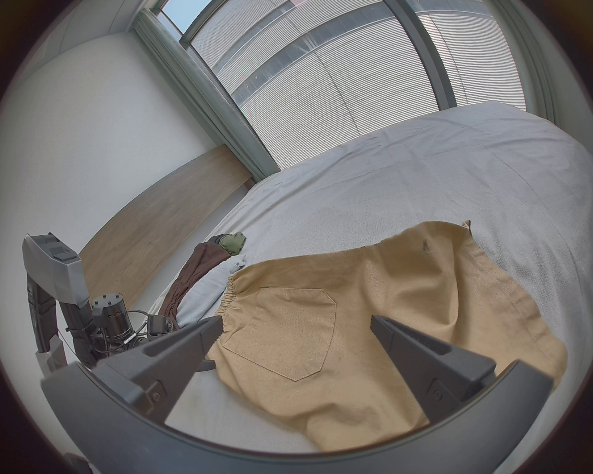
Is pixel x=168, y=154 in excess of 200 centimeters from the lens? no
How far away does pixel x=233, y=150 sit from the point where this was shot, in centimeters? around 122.2 centimeters
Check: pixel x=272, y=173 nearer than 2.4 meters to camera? yes
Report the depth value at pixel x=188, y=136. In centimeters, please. around 102.1 centimeters
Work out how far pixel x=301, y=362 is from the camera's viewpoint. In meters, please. around 0.155 meters
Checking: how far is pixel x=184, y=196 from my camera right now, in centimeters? around 89.8 centimeters
